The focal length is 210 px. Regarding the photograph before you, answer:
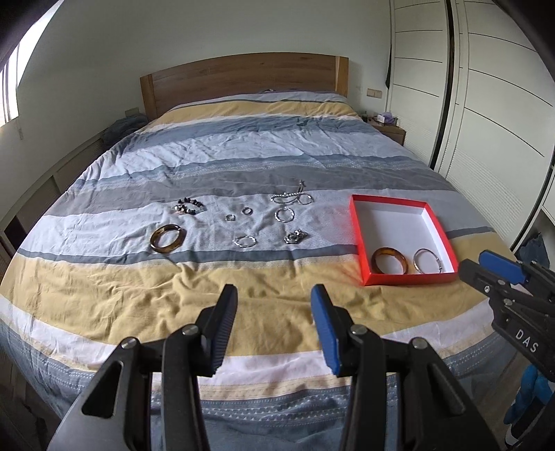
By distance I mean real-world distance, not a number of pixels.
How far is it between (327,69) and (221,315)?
6.648 feet

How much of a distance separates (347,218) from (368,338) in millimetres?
394

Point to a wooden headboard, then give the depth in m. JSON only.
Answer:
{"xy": [242, 79], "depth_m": 1.437}

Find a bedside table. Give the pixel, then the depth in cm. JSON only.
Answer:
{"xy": [390, 129], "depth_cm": 150.6}

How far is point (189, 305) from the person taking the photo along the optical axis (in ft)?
0.953

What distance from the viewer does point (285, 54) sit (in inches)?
51.62

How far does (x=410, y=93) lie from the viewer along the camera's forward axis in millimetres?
1276

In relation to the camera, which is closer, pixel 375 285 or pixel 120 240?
pixel 375 285

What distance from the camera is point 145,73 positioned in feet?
4.065

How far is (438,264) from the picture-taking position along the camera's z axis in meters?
0.337

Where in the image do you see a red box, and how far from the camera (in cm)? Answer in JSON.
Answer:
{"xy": [360, 240], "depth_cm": 35.6}

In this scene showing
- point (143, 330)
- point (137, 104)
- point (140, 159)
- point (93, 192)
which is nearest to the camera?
point (143, 330)

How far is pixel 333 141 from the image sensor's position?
829 mm

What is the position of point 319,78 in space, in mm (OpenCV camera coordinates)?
(392, -1345, 1462)

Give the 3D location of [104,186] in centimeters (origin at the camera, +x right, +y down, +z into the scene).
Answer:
(-65.8, -18.1, 61.5)

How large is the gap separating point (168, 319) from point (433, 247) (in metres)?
0.521

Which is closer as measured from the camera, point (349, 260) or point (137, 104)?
point (349, 260)

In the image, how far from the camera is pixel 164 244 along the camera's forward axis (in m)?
0.390

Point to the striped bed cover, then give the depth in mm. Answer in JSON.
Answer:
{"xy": [242, 145], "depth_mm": 800}

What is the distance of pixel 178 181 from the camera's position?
23.17 inches

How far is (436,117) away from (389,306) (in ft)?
5.362

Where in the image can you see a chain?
(292, 197)

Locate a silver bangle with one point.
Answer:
[427,265]
